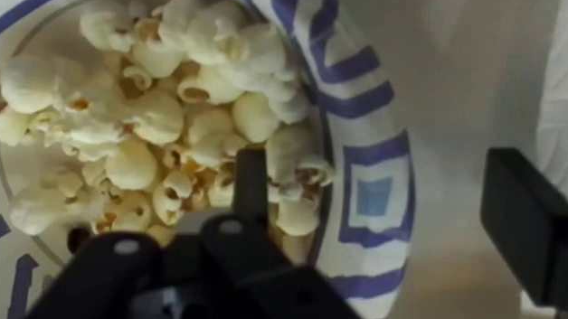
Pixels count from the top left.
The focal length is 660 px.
the popcorn seen at 131,164 z distance from camera: 18 cm
